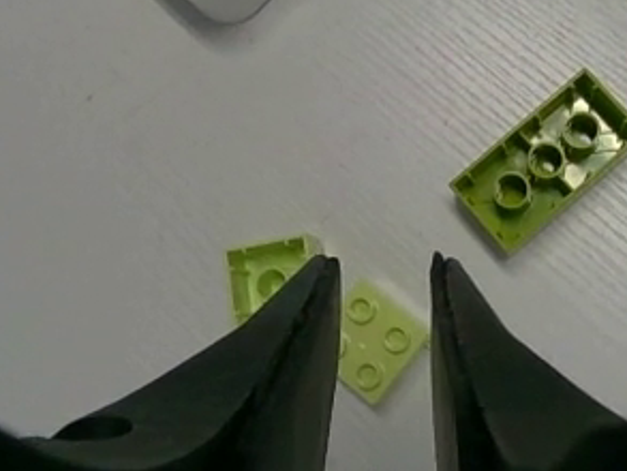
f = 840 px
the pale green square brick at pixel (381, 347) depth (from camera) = 294 millimeters
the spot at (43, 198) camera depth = 358 millimeters
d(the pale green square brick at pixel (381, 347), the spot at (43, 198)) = 158 millimeters
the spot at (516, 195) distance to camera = 290 millimeters
